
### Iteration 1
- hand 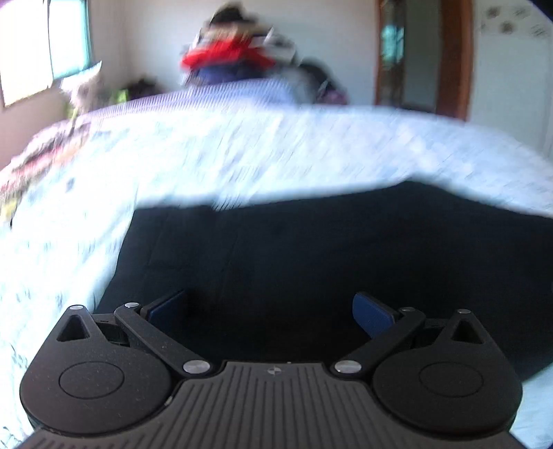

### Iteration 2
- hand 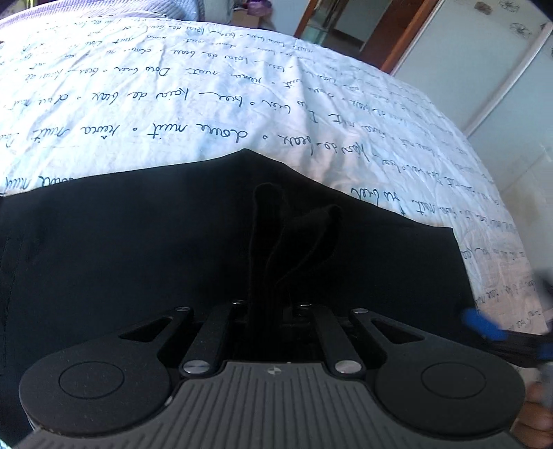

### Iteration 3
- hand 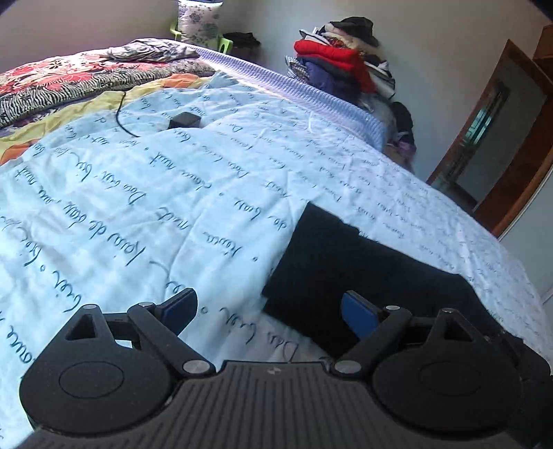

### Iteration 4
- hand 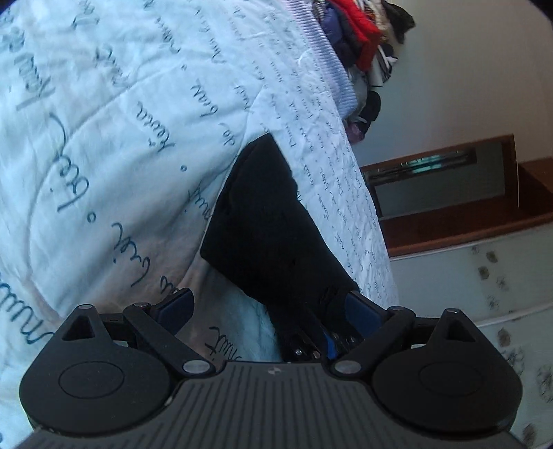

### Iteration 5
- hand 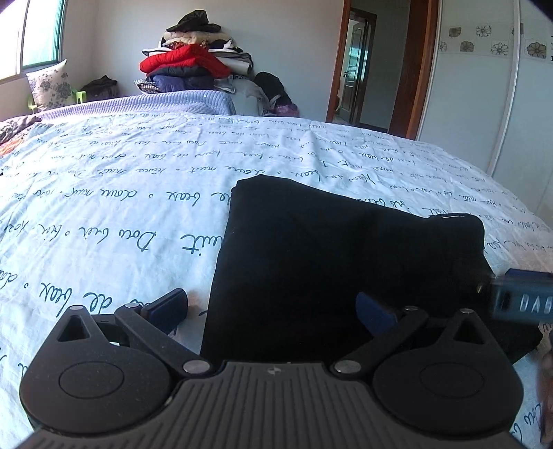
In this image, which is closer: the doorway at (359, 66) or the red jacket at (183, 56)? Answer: In the depth comparison of the doorway at (359, 66) and the red jacket at (183, 56), the closer one is the red jacket.
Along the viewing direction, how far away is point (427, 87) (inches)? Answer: Measured from the camera, point (427, 87) is 47.7 inches away.
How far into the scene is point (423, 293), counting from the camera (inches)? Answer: In this image, the depth of point (423, 293) is roughly 6.2 inches.
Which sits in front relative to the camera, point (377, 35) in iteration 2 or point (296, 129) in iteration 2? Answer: Of the two, point (377, 35) in iteration 2 and point (296, 129) in iteration 2, the one nearest the camera is point (296, 129) in iteration 2.
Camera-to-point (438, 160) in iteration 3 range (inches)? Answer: The distance from the camera to point (438, 160) in iteration 3 is 87.8 inches.
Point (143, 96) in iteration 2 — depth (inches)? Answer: The picture puts point (143, 96) in iteration 2 at a depth of 8.8 inches.
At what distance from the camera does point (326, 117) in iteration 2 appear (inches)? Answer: Point (326, 117) in iteration 2 lies at roughly 11.9 inches from the camera.
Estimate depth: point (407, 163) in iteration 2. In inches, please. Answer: The camera is separated from point (407, 163) in iteration 2 by 12.6 inches.
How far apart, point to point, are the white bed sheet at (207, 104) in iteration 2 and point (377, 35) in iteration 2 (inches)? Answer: In the real scene, the white bed sheet at (207, 104) in iteration 2 and point (377, 35) in iteration 2 are separated by 104.8 inches, point to point.
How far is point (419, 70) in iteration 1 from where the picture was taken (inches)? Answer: As far as I can tell, point (419, 70) in iteration 1 is 112.2 inches from the camera.
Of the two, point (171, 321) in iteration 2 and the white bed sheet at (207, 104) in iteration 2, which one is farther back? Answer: As for point (171, 321) in iteration 2 and the white bed sheet at (207, 104) in iteration 2, the farther away is the white bed sheet at (207, 104) in iteration 2.
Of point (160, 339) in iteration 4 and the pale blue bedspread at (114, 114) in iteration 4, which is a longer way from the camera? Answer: Seen from the camera, of point (160, 339) in iteration 4 and the pale blue bedspread at (114, 114) in iteration 4 the further one is the pale blue bedspread at (114, 114) in iteration 4.
